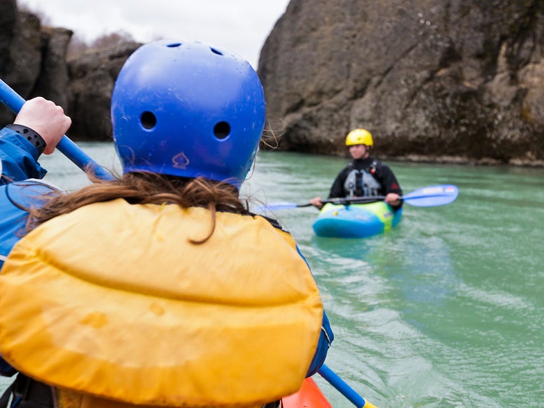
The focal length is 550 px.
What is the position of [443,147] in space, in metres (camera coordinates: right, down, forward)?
(4.47, -1.49, 14.48)

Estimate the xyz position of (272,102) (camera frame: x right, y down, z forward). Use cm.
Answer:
(0, -342, 1849)

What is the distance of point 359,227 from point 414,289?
5.18ft

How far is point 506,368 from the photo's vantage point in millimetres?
2456

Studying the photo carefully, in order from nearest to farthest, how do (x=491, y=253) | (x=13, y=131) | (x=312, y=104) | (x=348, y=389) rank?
(x=13, y=131) → (x=348, y=389) → (x=491, y=253) → (x=312, y=104)

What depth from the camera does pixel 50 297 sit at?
0.78 metres

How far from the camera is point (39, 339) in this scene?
77cm

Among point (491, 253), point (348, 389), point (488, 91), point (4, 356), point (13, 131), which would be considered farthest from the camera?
point (488, 91)

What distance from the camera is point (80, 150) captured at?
1.38 metres

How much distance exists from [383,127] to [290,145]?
11.7ft

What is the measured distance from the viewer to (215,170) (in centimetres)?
103

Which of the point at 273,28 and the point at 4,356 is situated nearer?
the point at 4,356

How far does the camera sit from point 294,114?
57.2 feet

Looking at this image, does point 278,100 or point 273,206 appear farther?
point 278,100

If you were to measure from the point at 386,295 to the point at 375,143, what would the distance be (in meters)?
12.2

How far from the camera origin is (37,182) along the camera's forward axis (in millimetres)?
1023

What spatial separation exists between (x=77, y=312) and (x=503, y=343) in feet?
8.12

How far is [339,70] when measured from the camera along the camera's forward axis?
53.9 ft

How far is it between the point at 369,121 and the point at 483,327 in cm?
1294

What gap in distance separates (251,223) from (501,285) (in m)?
3.23

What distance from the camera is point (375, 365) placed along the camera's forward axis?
8.11 feet

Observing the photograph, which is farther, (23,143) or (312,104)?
(312,104)

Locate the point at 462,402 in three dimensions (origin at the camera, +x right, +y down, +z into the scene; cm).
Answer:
(74, 78, 216)
